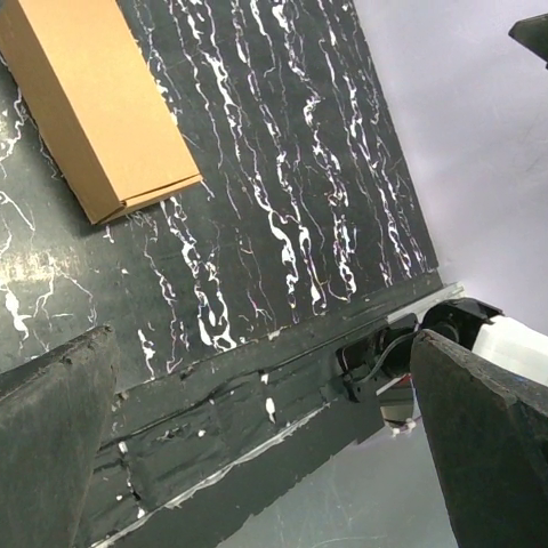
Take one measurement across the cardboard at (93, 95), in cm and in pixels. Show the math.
Physical span ≈ 10.5 cm
Opposite edges: (37, 123), (148, 68)
Span in the image = √((148 - 37)² + (123 - 68)²) = 124 px
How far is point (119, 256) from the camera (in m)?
0.431
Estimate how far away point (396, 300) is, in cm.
73.6
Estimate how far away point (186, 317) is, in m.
0.466
